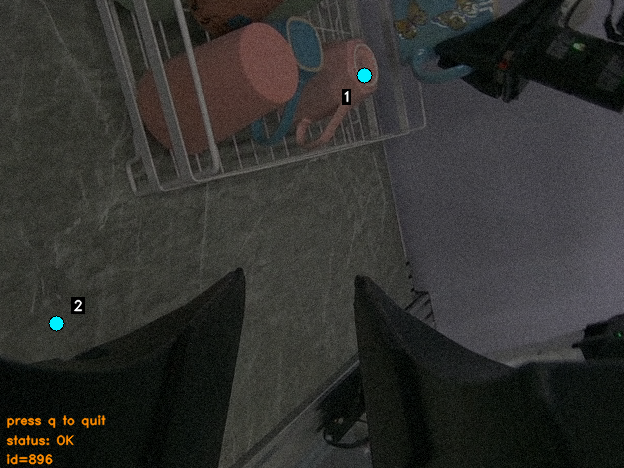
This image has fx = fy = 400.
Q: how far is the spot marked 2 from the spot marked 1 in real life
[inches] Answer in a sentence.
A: The direct distance between the spot marked 1 and the spot marked 2 works out to 15.1 inches.
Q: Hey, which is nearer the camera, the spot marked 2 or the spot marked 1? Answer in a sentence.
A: Measured from the camera, the closer of the spot marked 2 and the spot marked 1 is the spot marked 2.
